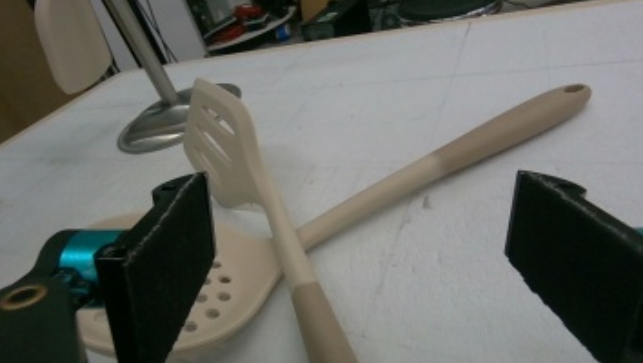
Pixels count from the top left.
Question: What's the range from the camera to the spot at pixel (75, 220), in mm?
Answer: 328 millimetres.

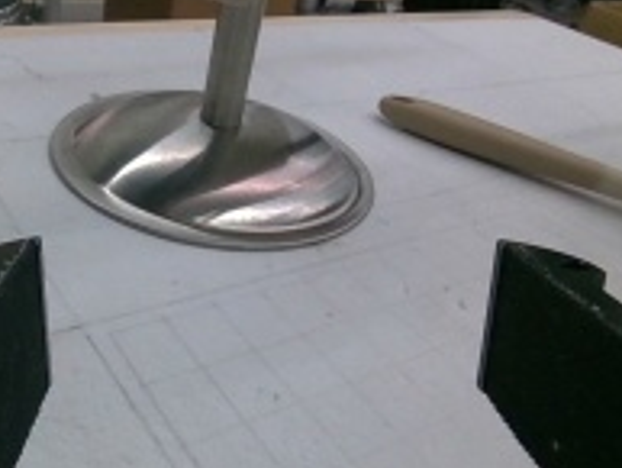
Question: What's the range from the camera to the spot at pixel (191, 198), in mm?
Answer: 279 millimetres.

